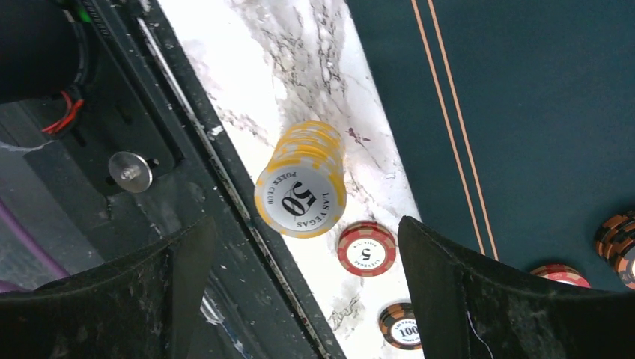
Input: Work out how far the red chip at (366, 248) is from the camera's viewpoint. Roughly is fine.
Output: about 22cm
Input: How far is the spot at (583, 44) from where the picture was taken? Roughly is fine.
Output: about 16cm
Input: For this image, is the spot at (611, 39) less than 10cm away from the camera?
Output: no
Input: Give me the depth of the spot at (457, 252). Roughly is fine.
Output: about 10cm
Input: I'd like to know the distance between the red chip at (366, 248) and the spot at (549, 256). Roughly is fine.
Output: about 12cm
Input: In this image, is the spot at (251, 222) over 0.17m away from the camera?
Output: yes
